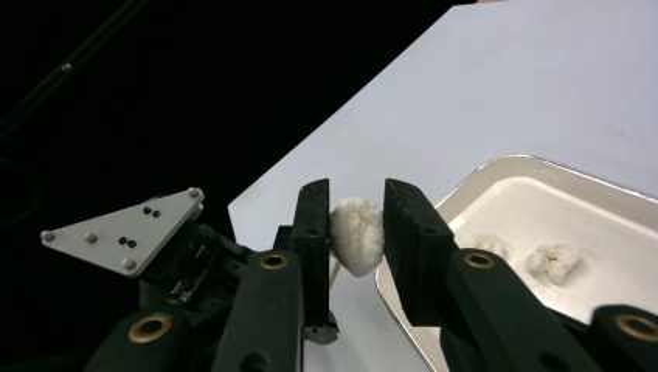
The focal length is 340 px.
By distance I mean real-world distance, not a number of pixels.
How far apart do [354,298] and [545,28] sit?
351 millimetres

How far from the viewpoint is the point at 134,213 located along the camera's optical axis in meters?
0.198

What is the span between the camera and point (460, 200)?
0.875 feet

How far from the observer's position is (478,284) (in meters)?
0.061

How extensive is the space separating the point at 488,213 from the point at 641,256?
0.090 metres

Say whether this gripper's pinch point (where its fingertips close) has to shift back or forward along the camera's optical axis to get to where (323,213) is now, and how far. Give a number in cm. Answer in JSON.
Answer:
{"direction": "back", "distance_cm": 2.7}

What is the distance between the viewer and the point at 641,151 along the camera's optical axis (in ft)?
0.708

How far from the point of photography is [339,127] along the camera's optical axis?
20.25 inches

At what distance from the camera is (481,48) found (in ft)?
1.366

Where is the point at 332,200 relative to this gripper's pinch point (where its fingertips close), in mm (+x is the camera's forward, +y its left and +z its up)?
(285, 4, -11)

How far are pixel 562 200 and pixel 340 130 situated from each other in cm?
32.7

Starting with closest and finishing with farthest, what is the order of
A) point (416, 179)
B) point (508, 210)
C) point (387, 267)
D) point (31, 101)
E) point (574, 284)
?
1. point (574, 284)
2. point (508, 210)
3. point (387, 267)
4. point (416, 179)
5. point (31, 101)

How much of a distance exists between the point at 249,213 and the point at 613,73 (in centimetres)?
44.5

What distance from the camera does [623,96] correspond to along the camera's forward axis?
25.0cm

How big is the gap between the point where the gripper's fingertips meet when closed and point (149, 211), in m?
0.145

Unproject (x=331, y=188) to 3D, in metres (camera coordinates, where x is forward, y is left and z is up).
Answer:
(0.416, -0.004, -0.003)

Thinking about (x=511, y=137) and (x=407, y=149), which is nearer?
(x=511, y=137)

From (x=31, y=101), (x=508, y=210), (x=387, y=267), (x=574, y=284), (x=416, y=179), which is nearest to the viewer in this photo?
(x=574, y=284)

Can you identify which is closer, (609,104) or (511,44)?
(609,104)

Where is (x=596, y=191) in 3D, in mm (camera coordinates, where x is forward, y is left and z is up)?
(203, -163, -4)

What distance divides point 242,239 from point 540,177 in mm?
363

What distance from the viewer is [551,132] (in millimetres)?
269

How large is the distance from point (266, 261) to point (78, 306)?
152.5 cm

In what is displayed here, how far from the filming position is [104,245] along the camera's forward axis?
0.608ft

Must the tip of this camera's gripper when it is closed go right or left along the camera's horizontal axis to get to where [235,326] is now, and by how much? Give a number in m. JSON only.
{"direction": "left", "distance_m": 0.024}

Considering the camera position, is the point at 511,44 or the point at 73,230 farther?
the point at 511,44

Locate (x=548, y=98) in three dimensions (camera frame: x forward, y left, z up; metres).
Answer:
(0.296, -0.194, 0.077)
